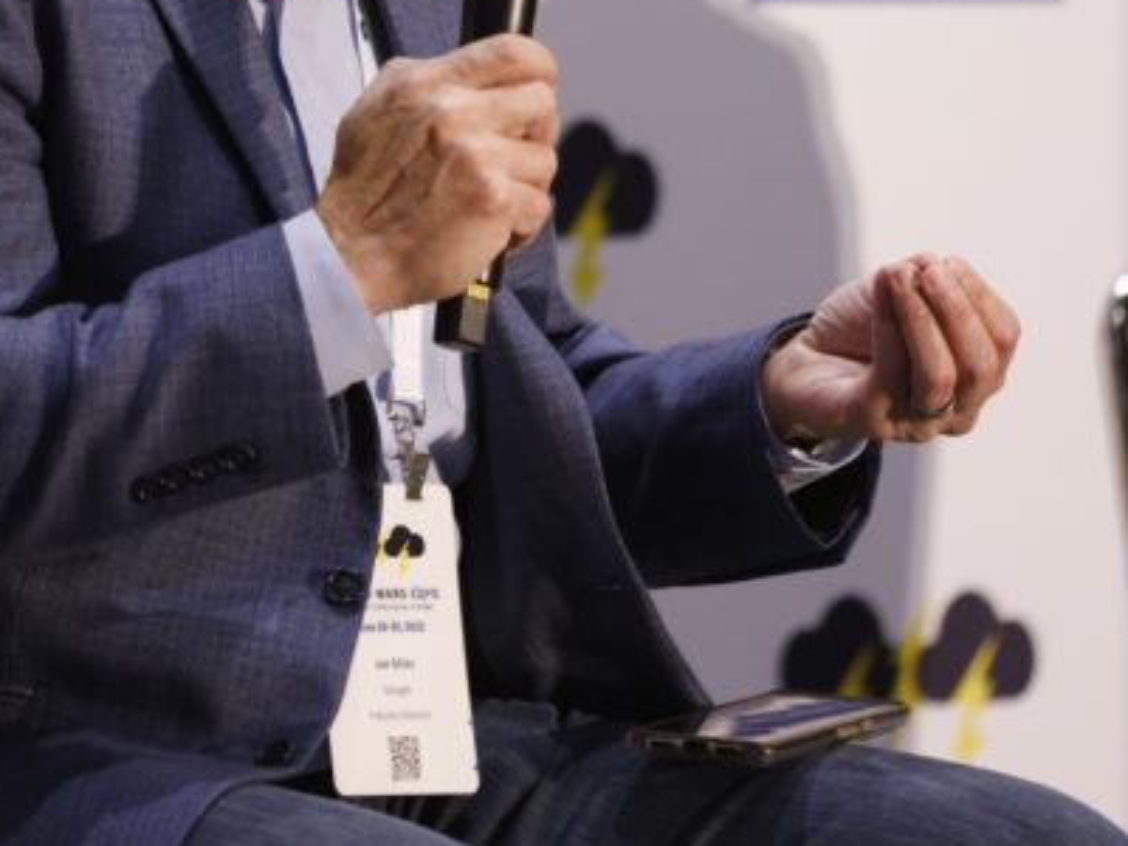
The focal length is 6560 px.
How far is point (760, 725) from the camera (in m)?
4.91
